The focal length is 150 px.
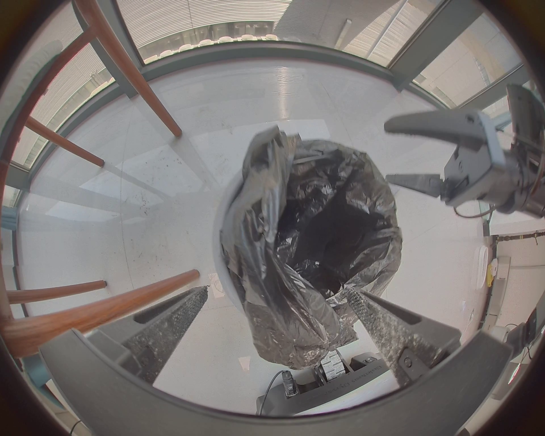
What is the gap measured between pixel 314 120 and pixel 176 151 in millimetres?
446

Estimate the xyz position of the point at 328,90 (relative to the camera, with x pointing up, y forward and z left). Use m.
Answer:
(0.515, 0.457, -0.228)

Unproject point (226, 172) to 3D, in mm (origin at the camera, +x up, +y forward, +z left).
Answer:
(123, 379, 123)

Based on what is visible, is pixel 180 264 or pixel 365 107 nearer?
pixel 180 264

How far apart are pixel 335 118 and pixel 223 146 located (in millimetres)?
402

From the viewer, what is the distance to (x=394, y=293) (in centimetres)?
41.6

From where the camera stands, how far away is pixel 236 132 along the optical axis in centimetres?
39.2

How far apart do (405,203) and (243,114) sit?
672 millimetres

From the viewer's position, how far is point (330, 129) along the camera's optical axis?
1.432 ft

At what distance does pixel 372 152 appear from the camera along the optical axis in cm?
45.5

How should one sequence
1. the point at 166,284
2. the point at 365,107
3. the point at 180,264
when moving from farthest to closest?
the point at 365,107 → the point at 180,264 → the point at 166,284

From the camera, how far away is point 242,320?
0.351m

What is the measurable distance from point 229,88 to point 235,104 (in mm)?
92

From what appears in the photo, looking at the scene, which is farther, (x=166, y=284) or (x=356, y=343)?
(x=356, y=343)

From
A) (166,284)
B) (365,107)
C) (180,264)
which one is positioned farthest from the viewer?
(365,107)

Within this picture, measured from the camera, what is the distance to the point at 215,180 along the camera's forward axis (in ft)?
1.228

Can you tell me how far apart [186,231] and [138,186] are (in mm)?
216

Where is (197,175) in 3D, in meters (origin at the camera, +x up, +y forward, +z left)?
(0.116, 0.369, 0.204)

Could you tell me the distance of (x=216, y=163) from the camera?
37.8cm

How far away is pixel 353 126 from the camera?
0.454m

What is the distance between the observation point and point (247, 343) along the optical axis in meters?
0.342

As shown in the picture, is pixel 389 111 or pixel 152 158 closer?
pixel 152 158

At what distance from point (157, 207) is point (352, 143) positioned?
0.649 metres
